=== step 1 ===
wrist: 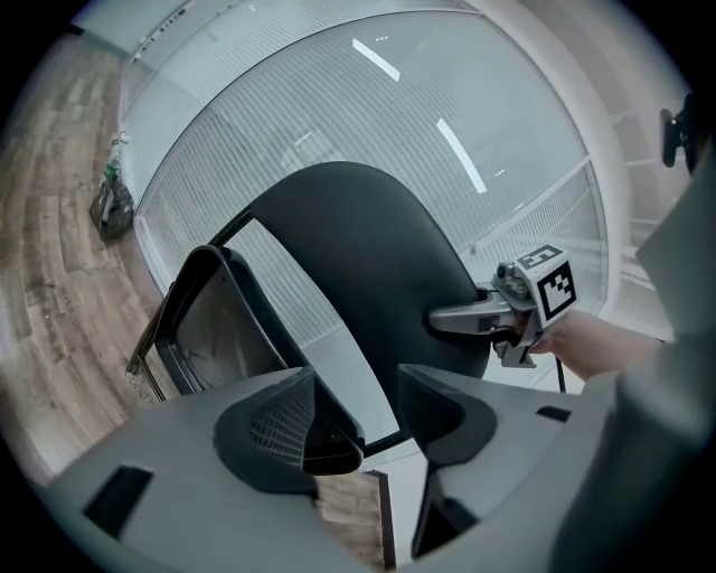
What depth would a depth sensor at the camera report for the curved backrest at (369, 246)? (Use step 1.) 21.4 cm.
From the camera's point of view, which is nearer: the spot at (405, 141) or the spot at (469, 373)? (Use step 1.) The spot at (469, 373) is closer.
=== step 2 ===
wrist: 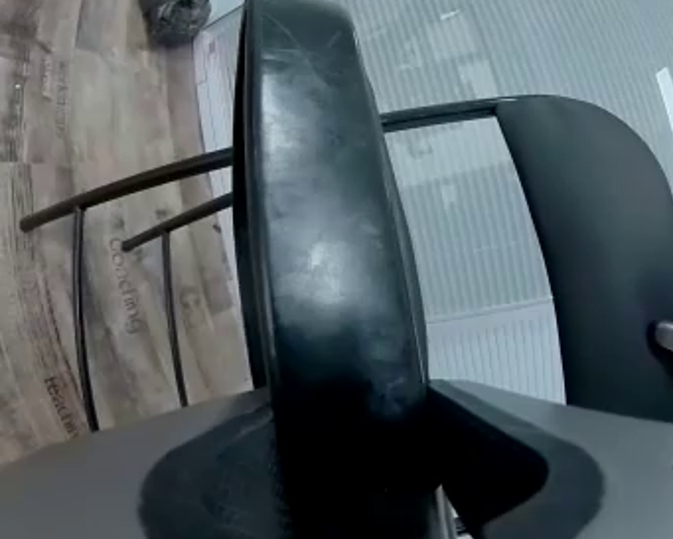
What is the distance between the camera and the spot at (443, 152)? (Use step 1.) That's 44.6 cm.
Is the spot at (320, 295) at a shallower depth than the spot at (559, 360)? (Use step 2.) yes
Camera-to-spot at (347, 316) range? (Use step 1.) That's 23.0 cm.
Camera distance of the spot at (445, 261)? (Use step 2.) Depth: 71.4 cm.
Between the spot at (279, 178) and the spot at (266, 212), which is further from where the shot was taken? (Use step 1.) It's the spot at (279, 178).
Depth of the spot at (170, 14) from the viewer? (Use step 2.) About 66.6 cm.
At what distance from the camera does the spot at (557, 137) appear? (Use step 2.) It's roughly 25.1 cm from the lens.
